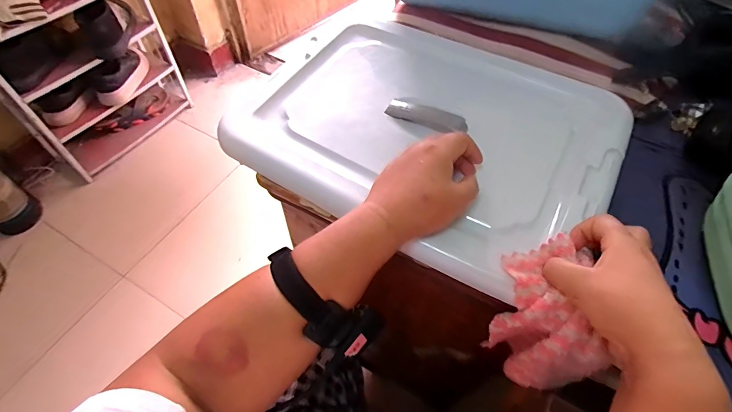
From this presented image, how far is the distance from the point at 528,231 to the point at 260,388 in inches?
11.23

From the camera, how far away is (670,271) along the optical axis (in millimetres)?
371

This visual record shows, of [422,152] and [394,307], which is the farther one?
[394,307]

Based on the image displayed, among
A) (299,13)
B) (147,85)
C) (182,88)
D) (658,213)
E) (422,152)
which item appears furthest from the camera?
(299,13)

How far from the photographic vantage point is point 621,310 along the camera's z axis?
0.276m

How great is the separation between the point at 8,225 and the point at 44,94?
42.1cm

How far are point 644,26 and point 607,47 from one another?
5.4 cm

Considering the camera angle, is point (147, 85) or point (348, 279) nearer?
point (348, 279)

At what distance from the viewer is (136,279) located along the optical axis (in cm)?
116.4

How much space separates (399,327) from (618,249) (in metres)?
0.372

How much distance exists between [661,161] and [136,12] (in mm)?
1575

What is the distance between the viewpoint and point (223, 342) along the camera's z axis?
0.288m

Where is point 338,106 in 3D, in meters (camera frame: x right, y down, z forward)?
(-0.035, -0.125, 0.481)

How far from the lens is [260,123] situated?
0.448 metres

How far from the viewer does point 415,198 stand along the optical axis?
1.082 ft

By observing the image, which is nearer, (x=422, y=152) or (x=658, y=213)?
(x=422, y=152)

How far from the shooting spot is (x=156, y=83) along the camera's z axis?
1424 mm

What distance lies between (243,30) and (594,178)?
1646 millimetres

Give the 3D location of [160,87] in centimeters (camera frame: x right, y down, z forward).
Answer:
(-78.1, -45.1, 145.0)

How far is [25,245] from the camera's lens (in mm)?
1151

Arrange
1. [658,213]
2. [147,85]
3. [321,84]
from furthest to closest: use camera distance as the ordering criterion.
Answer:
[147,85], [321,84], [658,213]

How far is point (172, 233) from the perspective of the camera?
121.8 cm

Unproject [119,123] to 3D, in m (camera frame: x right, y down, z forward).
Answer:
(-0.869, -0.289, 1.344)
